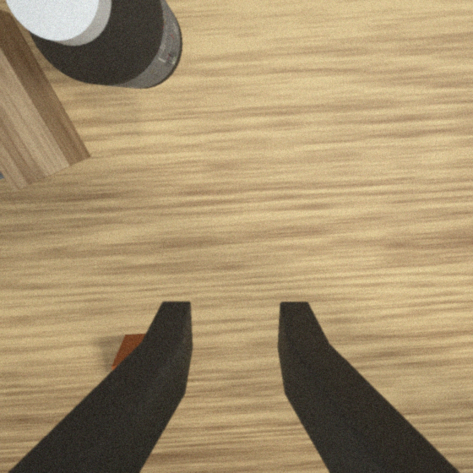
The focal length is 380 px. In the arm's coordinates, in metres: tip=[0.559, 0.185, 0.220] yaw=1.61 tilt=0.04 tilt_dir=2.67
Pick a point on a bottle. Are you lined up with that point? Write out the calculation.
Bottle: at (105, 39)
Where the gripper would land: (231, 197)
Offset right in the picture ≈ -0.048 m
Offset up in the picture ≈ 0.086 m
Picture right, in the arm's axes = (cos(yaw), sin(yaw)) = (cos(1.61), sin(1.61)) = (-0.039, 0.999)
Picture up, in the arm's axes = (-sin(yaw), cos(yaw)) = (-0.999, -0.039)
Move = offset right * picture right + offset up * picture up = -0.048 * (-0.039, 0.999) + 0.086 * (-0.999, -0.039) = (-0.084, -0.051) m
New position = tip + move = (0.559, 0.185) + (-0.084, -0.051) = (0.475, 0.134) m
Distance to move = sqrt((-0.084)^2 + (-0.051)^2) = 0.098 m
Lined up (within 0.02 m)? 0.098 >= 0.02, so no
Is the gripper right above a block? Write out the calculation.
Block: at (31, 116)
Where the gripper would land: (231, 197)
Offset right in the picture ≈ -0.112 m
Offset up in the picture ≈ 0.055 m
Picture right, in the arm's axes = (cos(yaw), sin(yaw)) = (cos(1.61), sin(1.61)) = (-0.039, 0.999)
Picture up, in the arm's axes = (-sin(yaw), cos(yaw)) = (-0.999, -0.039)
Move = offset right * picture right + offset up * picture up = -0.112 * (-0.039, 0.999) + 0.055 * (-0.999, -0.039) = (-0.051, -0.114) m
New position = tip + move = (0.559, 0.185) + (-0.051, -0.114) = (0.508, 0.071) m
Distance to move = sqrt((-0.051)^2 + (-0.114)^2) = 0.125 m
Lined up (within 0.02 m)? 0.125 >= 0.02, so no
